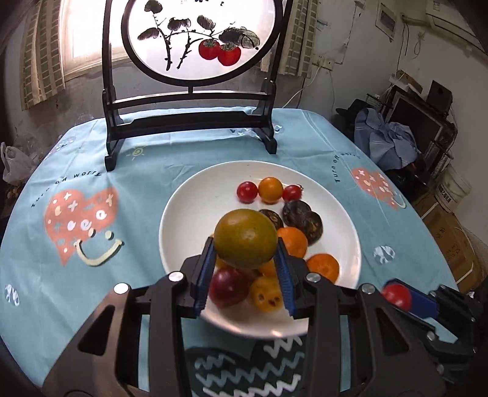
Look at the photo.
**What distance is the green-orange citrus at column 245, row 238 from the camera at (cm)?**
10 cm.

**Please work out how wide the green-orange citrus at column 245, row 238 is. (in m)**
0.04 m.

